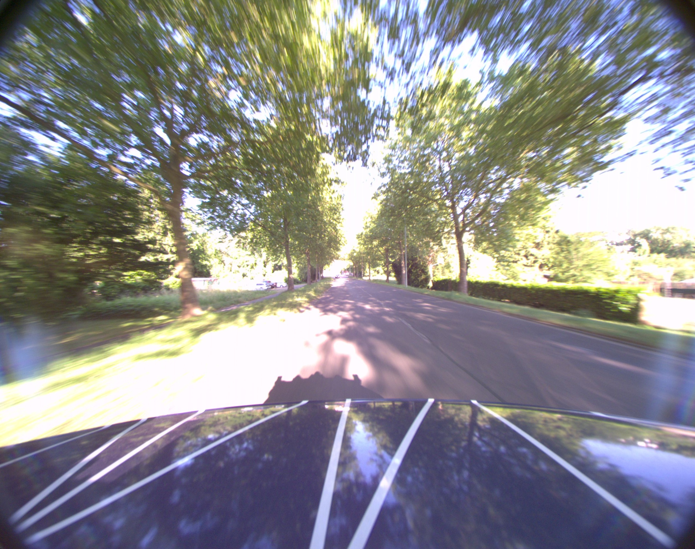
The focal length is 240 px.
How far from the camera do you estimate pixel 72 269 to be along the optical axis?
37.3 feet

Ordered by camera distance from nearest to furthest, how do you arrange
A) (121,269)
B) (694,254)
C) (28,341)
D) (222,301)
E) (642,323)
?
(28,341) → (642,323) → (121,269) → (222,301) → (694,254)

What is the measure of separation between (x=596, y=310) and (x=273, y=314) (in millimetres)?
17180

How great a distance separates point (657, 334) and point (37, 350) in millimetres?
25916

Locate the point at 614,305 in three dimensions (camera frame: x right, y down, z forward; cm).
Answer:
(1376, 147, 1264)

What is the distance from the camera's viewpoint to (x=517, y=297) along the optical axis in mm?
19986

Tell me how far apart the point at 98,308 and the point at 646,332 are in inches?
1247

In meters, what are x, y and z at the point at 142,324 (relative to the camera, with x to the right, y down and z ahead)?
(-12.28, 2.81, 14.52)

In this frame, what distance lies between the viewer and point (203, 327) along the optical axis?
8.17 meters

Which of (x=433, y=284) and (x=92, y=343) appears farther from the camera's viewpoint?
(x=433, y=284)

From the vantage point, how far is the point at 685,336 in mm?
9801

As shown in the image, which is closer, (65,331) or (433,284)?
(65,331)

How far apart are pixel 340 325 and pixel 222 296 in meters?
23.3

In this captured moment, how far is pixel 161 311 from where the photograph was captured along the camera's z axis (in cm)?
1739

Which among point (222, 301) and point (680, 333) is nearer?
point (680, 333)

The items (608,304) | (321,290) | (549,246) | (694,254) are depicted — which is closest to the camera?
(608,304)

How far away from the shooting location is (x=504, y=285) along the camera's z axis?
2183 centimetres

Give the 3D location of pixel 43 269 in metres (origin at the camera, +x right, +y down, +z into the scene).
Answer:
(-13.17, -0.36, 10.52)

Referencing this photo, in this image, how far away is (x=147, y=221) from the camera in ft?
44.8

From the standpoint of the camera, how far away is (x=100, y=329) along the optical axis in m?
13.6

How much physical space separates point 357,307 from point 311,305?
2.90m

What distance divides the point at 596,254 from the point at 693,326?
14.5 metres

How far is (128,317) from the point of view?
16.4m
